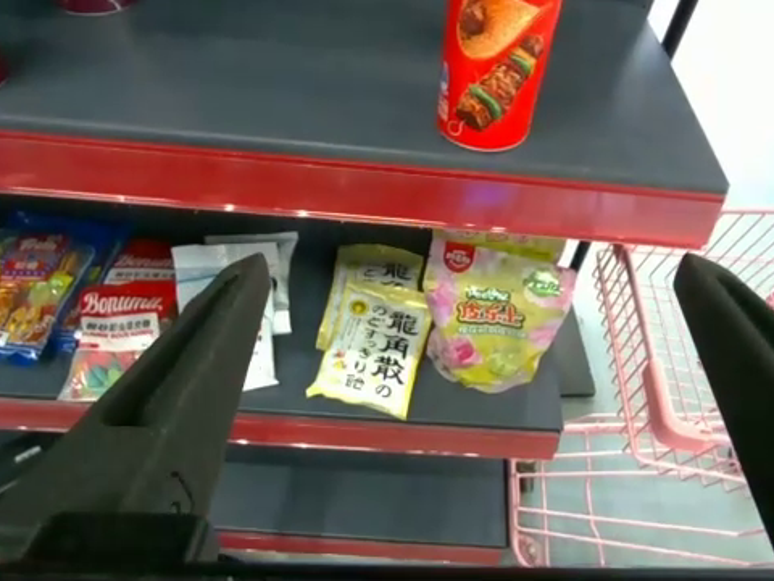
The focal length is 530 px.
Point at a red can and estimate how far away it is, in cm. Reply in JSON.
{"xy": [500, 31], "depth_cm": 29.1}
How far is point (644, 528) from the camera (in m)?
1.12
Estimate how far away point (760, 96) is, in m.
2.37
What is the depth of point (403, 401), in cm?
67.5
